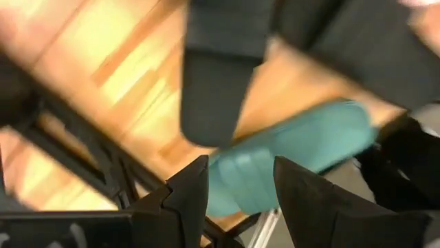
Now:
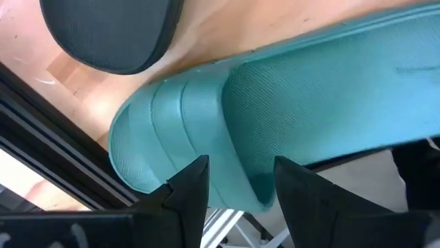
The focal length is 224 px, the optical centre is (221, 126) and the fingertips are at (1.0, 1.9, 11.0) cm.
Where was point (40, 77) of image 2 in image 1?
[152, 157]
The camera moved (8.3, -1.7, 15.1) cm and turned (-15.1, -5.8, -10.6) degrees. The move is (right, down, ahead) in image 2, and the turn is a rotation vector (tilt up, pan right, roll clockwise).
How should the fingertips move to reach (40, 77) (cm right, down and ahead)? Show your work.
In image 1: (152, 157)
Lens distortion: small
Without the rotation = (152, 157) rotated by (15.1, 5.8, 10.6) degrees = (177, 87)
Parallax in x = 177 - 40 = 137 px
Pixels from centre = 177 - 221 = -44 px
Depth = (focal length * move right - pixels from centre * move ahead) / parallax = (224 * 8.3 - (-44) * 15.1) / 137 = (1859.2 - (-664.4)) / 137 = 2523.6 / 137 = 18.4 cm
Right of the camera ~ -15.1 cm
Down from the camera ~ -4.1 cm
From the fingertips = (right, down, depth) - fingertips = (-15.1, -4.1, 18.4) - (1.0, 1.9, 11.0) = (-16.1, -6.0, 7.4) cm
Between the fingers? no
